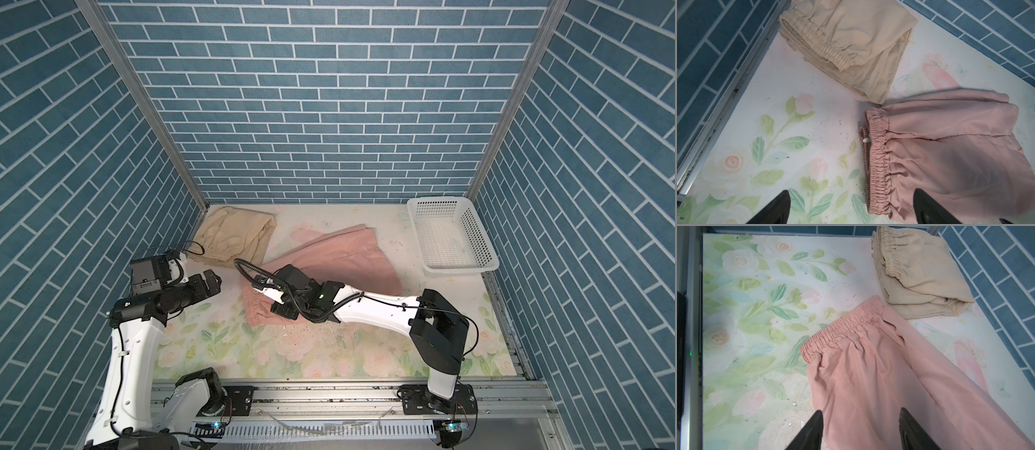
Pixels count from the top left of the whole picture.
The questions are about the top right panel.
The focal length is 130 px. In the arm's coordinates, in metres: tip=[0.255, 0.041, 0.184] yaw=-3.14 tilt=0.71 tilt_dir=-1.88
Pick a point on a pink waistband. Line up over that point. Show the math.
Pink waistband: pixel (876, 155)
Spot straight below the gripper: (828, 165)
Offset right in the picture ~ 0.089 m
Offset up in the picture ~ 0.020 m
Picture right, in the arm's axes = (cos(yaw), sin(yaw)) = (cos(-3.14), sin(-3.14)) = (-1.000, -0.002)
Picture up, in the arm's axes = (-sin(yaw), cos(yaw)) = (0.002, -1.000)
Move = offset right * picture right + offset up * picture up = 0.089 * (-1.000, -0.002) + 0.020 * (0.002, -1.000) = (-0.089, -0.020) m
Goal = tip + move = (0.255, 0.041) + (-0.089, -0.020) = (0.166, 0.021) m
Distance to move = sqrt((-0.089)**2 + (-0.020)**2) = 0.091 m
Lined up before the move (within 0.02 m)? 0.091 >= 0.02, so no
